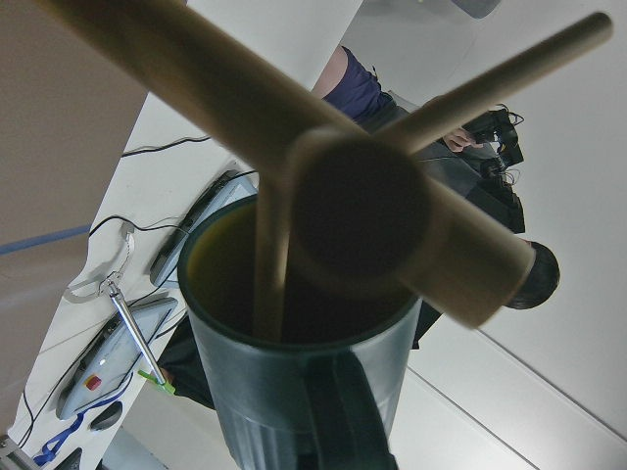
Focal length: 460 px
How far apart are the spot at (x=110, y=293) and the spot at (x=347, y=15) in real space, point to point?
0.728 m

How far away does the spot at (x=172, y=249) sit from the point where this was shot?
0.937 m

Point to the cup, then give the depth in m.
(x=274, y=392), 0.131 m

